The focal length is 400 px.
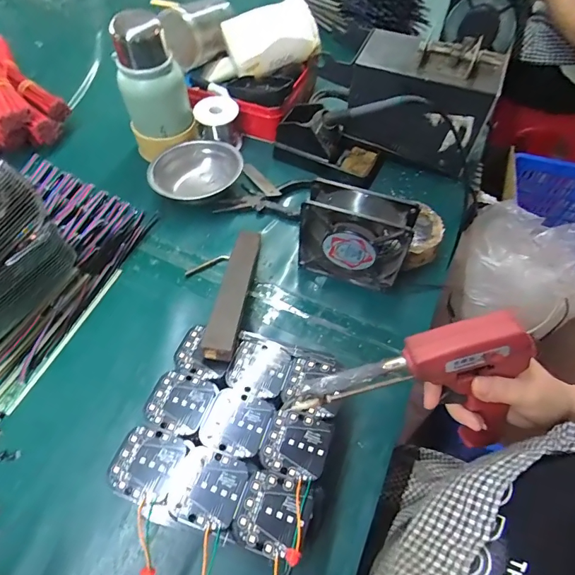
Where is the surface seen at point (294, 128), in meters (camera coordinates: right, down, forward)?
(0.011, -0.227, 0.568)

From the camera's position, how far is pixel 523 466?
0.859 feet

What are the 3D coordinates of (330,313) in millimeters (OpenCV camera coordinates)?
(52, 31, 480)

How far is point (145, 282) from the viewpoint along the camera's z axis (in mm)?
499

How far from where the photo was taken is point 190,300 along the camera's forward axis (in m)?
0.483

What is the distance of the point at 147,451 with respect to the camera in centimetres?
32.7

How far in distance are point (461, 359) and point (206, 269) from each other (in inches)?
12.90

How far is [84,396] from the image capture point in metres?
0.429

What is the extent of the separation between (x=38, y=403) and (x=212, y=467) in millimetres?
224

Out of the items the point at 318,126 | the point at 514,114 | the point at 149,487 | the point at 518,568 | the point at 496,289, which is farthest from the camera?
the point at 514,114

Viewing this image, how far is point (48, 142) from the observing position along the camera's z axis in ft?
1.951

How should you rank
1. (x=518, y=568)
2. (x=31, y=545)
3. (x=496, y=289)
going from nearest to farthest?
1. (x=518, y=568)
2. (x=31, y=545)
3. (x=496, y=289)

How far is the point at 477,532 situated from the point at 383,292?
28.2 cm

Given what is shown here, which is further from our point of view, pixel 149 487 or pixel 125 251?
pixel 125 251

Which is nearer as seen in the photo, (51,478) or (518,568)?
(518,568)

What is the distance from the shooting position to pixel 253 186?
58.0cm

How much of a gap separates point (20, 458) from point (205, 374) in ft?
0.667

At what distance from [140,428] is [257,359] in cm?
11.7

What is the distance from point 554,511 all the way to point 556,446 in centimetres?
4.0

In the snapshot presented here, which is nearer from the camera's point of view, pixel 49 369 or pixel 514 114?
pixel 49 369

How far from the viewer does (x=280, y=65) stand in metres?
0.653

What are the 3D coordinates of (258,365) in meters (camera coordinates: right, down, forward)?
(-0.028, 0.074, 0.379)

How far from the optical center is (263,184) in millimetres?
576
